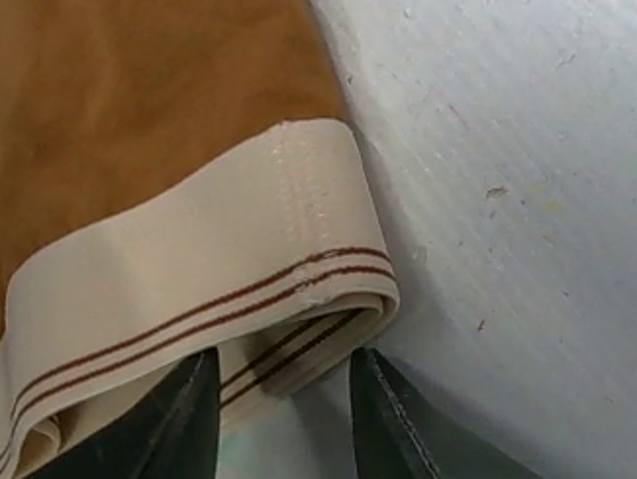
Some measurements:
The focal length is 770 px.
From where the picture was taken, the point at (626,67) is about 12.7 cm away.
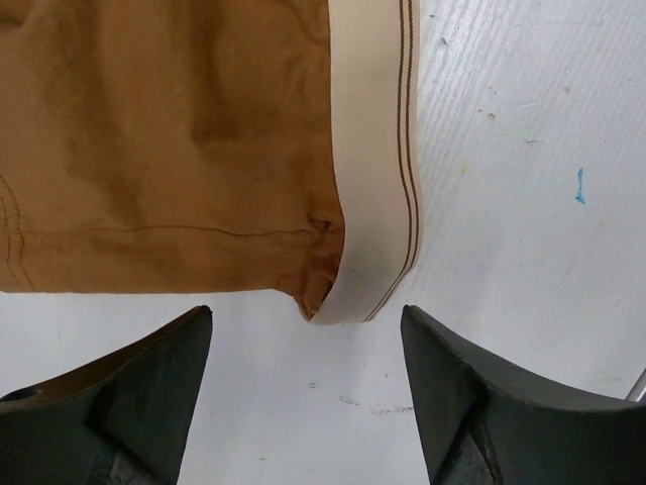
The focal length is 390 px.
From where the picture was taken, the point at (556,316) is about 19.7 cm away.
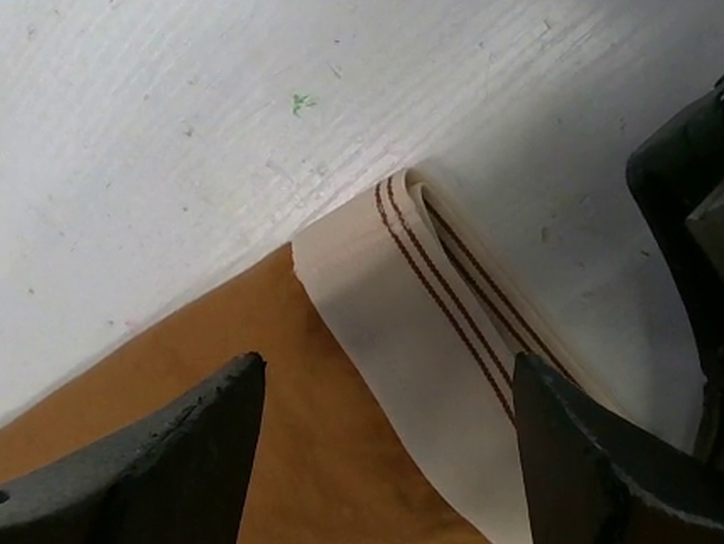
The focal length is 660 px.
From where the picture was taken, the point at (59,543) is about 6.6 cm away.
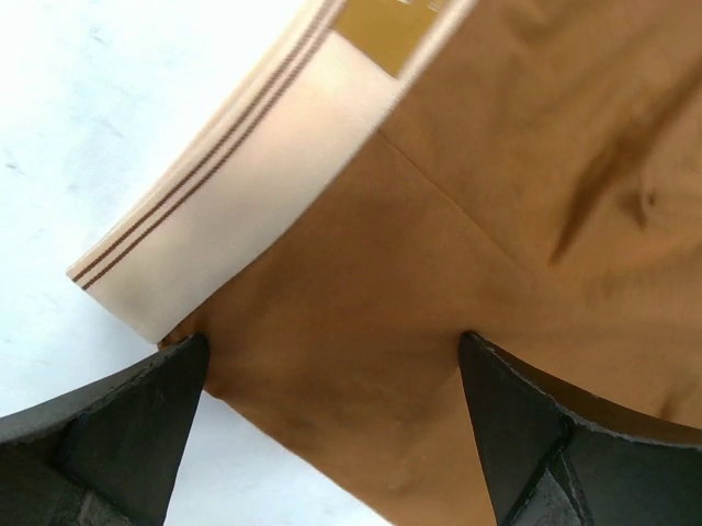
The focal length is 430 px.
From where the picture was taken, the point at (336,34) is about 12.1 cm away.
